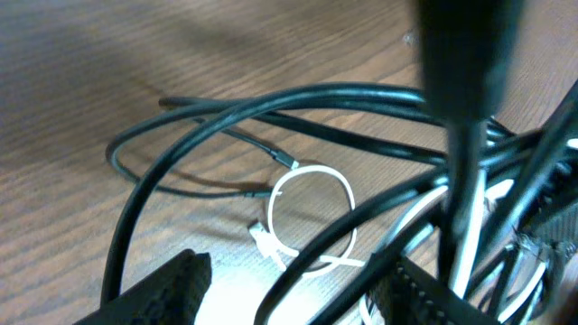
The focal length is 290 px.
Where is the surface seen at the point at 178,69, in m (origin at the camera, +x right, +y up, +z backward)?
(-0.094, 0.078, -0.243)

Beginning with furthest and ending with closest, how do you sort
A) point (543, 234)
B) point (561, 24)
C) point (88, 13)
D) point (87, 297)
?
1. point (561, 24)
2. point (88, 13)
3. point (87, 297)
4. point (543, 234)

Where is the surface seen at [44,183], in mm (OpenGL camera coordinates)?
(-167, -14, -197)

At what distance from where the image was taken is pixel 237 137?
0.254 metres

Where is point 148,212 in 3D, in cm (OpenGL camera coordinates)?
(-10.7, -3.7, -21.9)

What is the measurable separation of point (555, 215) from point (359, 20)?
0.977ft

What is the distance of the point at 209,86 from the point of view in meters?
0.251

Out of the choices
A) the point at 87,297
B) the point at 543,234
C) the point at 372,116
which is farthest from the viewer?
the point at 372,116

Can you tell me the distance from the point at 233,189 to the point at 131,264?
0.092 meters

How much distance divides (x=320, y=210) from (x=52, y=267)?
0.204 meters

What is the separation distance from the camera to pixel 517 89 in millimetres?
426

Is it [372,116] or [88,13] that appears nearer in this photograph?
[88,13]

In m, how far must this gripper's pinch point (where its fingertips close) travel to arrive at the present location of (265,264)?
0.161

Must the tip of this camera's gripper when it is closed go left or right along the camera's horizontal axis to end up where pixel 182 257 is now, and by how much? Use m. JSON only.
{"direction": "left", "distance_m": 0.031}

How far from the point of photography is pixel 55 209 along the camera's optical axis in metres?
0.197

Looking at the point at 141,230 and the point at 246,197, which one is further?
the point at 246,197

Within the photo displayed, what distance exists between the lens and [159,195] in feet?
0.732

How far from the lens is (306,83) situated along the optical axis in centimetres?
28.9

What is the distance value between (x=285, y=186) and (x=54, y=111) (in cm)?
18.2

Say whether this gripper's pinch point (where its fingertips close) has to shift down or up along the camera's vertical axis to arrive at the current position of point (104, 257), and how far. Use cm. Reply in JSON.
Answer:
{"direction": "down", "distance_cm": 3.3}

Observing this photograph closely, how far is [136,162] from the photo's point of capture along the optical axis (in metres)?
0.221

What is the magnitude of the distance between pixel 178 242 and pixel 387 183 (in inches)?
8.29

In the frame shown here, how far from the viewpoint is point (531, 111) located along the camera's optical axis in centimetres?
43.2

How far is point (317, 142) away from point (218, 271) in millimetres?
144

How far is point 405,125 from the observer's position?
1.086 feet

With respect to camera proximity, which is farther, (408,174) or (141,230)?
(408,174)

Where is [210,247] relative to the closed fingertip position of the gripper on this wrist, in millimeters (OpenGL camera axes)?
(-63, -34, -137)
